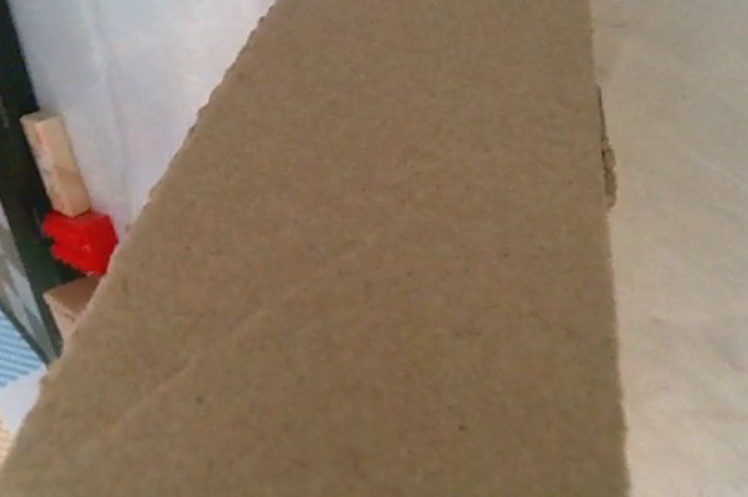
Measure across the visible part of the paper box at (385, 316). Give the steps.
Actual size ≈ 5.2 cm
Opposite edges: (73, 336), (613, 302)
Size in the image = √((613 − 73)² + (336 − 302)²) = 541 px
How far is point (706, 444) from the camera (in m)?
0.166
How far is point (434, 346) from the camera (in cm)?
6.6
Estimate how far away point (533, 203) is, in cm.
8.0
